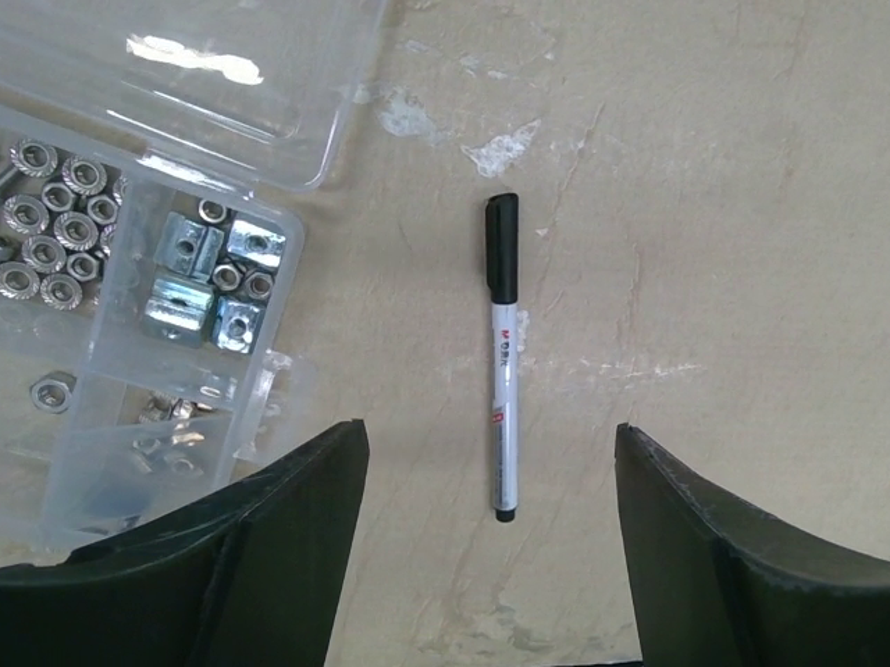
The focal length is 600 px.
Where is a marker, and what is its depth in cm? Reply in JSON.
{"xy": [504, 204], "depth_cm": 22.5}
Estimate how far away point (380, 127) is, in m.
0.22
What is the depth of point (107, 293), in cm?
20.4
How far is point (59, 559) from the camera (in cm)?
23.8
